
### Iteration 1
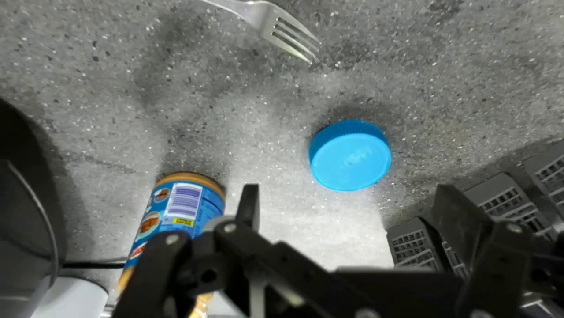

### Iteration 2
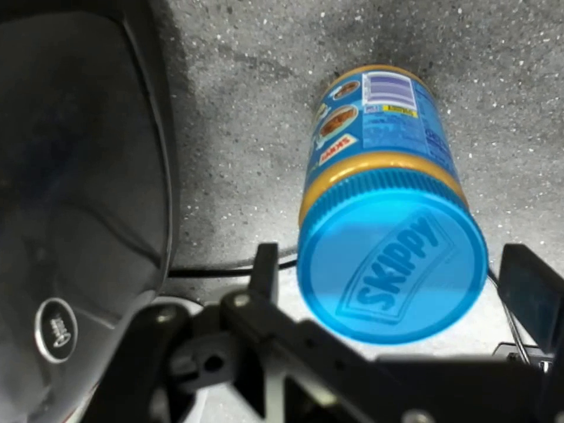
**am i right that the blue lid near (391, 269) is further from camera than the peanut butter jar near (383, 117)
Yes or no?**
No.

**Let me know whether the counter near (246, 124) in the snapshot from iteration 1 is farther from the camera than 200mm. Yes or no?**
Yes.

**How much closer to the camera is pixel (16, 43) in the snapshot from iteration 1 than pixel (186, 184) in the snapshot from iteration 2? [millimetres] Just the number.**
95

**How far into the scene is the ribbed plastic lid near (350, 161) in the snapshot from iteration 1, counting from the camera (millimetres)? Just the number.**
278

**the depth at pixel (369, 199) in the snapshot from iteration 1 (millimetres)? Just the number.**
350

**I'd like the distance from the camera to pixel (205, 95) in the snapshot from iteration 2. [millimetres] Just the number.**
269

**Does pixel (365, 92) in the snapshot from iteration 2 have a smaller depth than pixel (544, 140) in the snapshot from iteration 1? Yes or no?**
Yes.

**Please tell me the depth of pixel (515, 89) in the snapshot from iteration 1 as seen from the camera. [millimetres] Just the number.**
259

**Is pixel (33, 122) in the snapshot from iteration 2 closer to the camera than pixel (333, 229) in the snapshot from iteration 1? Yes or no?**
Yes.

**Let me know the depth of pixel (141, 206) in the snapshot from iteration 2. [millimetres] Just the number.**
253

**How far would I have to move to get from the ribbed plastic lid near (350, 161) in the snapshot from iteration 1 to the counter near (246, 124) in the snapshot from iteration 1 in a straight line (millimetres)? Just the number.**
94

